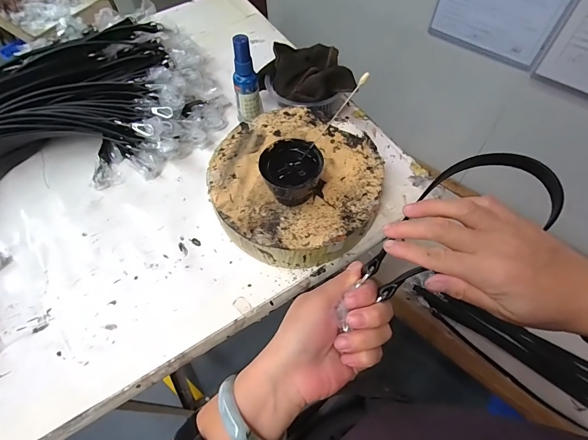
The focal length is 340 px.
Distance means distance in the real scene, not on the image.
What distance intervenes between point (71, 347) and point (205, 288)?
14.5 centimetres

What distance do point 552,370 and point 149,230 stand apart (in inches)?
33.49

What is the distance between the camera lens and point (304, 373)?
25.1cm

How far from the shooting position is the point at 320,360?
259 mm

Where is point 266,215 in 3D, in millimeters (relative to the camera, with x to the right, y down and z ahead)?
(-30, -5, 363)

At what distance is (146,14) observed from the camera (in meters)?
0.565

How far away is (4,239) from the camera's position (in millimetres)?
413

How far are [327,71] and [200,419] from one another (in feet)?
1.279

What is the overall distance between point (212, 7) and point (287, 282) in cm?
56.6

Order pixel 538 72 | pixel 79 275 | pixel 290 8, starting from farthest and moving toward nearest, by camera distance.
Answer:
pixel 290 8 → pixel 538 72 → pixel 79 275

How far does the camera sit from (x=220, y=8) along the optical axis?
643 mm

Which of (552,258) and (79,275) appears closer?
(552,258)

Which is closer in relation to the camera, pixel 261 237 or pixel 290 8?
pixel 261 237

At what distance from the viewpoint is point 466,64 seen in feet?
2.396

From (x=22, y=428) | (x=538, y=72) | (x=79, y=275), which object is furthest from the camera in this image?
(x=538, y=72)

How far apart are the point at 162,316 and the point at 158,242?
0.293ft

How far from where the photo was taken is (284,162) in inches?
13.98

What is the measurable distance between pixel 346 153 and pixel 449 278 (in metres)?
0.196

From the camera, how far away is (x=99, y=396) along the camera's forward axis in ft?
1.098

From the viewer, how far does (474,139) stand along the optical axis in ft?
2.740

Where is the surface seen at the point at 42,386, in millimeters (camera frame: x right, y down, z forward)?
(-250, 165, 336)

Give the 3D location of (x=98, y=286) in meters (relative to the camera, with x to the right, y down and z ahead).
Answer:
(-0.221, 0.075, 0.384)

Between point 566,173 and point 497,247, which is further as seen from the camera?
point 566,173
